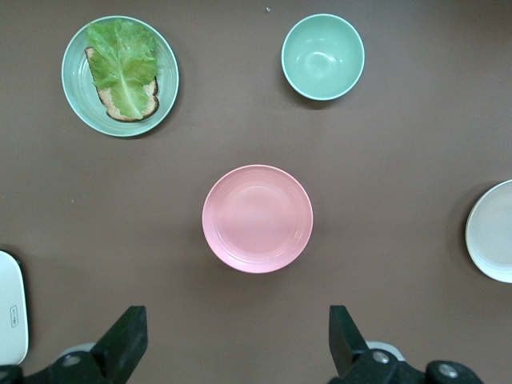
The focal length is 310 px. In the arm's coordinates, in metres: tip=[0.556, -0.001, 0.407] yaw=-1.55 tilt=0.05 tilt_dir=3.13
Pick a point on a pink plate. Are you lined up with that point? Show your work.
Pink plate: at (257, 210)
Where the gripper would land: (253, 197)
Error right in the image ≈ 0.007 m
Error up in the image ≈ -0.023 m
Image right, in the arm's axes = (cos(yaw), sin(yaw)) = (cos(-1.55), sin(-1.55)) = (0.021, -1.000)
Image up, in the arm's axes = (-sin(yaw), cos(yaw)) = (1.000, 0.021)
Move = error right * image right + error up * image up = 0.007 * (0.021, -1.000) + (-0.023) * (1.000, 0.021) = (-0.023, -0.007) m
Goal = tip + move = (0.556, -0.001) + (-0.023, -0.007) = (0.533, -0.008) m
Length of the move = sqrt((-0.023)^2 + (-0.007)^2) = 0.024 m
Lined up (within 0.02 m)? 0.024 >= 0.02, so no
